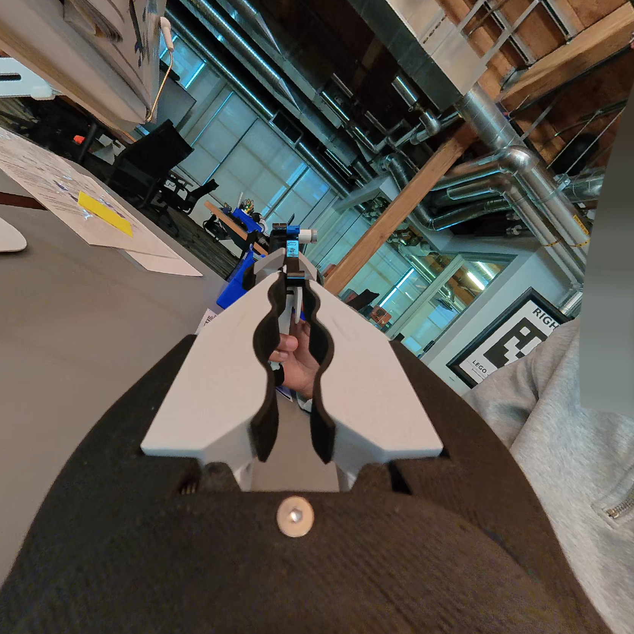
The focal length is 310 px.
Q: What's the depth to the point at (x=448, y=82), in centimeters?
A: 231 centimeters
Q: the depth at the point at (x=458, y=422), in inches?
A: 3 inches
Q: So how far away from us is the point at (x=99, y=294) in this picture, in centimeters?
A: 25 centimeters
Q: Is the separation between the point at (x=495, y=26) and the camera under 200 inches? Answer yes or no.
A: yes
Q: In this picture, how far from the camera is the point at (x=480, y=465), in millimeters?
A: 65 millimeters
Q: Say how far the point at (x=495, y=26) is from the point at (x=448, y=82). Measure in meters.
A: 0.91 meters
